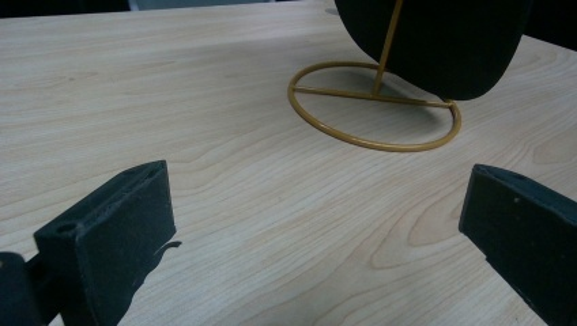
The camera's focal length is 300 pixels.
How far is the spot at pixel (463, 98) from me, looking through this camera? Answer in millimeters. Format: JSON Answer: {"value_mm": 233}
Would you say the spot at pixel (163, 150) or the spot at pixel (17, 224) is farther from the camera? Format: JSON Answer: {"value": "spot at pixel (163, 150)"}
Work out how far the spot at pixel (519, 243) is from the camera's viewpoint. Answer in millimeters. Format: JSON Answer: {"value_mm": 69}
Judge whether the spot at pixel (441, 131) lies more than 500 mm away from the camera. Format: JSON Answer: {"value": false}
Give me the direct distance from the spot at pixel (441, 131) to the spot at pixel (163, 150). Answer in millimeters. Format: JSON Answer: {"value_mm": 221}
